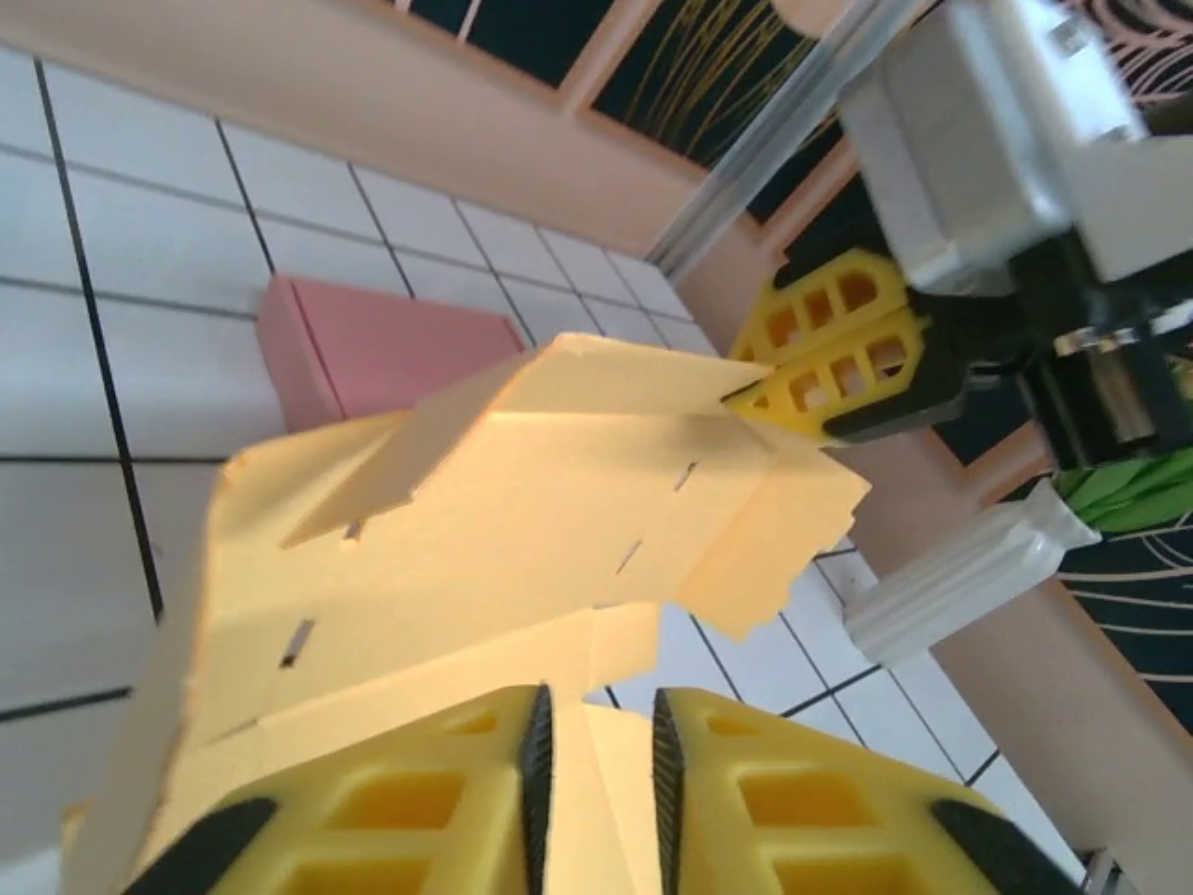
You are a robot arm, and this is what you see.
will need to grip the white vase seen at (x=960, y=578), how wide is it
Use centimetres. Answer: Edge to edge, the white vase seen at (x=960, y=578) spans 5.7 centimeters.
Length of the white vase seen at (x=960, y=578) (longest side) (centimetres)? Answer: The true length of the white vase seen at (x=960, y=578), not its pixel size, is 18.2 centimeters.
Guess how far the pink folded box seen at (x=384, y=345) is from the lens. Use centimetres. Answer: The pink folded box seen at (x=384, y=345) has a depth from the camera of 38.6 centimeters.
